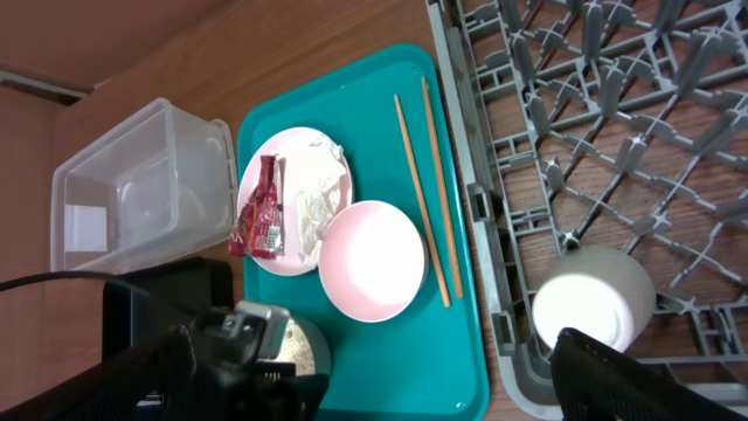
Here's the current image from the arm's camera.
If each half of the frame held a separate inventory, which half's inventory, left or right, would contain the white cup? right
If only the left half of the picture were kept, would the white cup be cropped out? yes
